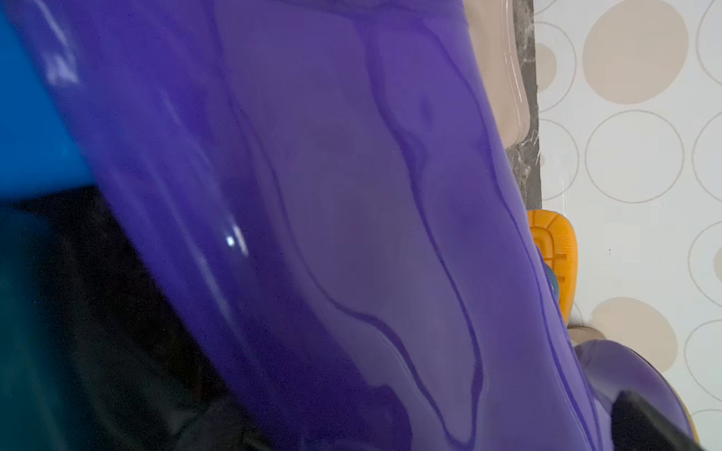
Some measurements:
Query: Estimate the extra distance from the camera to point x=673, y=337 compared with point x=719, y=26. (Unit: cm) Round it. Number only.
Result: 11
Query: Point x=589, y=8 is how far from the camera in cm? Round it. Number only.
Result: 38
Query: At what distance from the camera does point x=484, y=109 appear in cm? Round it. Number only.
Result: 17
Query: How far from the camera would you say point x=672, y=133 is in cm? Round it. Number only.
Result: 35
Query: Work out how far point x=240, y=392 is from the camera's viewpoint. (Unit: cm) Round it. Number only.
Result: 10
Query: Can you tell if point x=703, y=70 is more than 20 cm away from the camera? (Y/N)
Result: Y.
